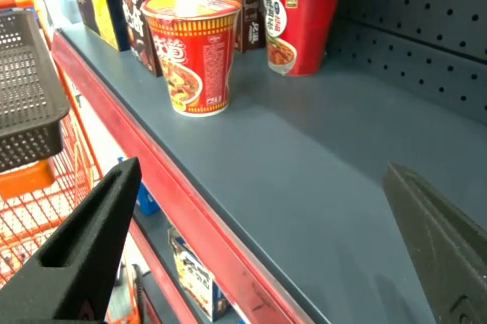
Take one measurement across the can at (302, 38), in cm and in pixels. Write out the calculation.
Physical size ~ 7.6 cm
Opposite edges: (267, 38), (326, 38)
Size in pixels = 326 - 267 = 59 px
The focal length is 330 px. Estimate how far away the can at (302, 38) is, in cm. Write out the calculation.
Depth = focal length * physical size / size in pixels = 330 * 7.6 / 59 = 42.5 cm
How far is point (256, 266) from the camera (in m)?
0.23
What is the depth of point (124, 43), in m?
0.51
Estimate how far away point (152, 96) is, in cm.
41.2
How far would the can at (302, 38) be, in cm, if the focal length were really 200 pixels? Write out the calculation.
Depth = focal length * physical size / size in pixels = 200 * 7.6 / 59 = 25.8 cm
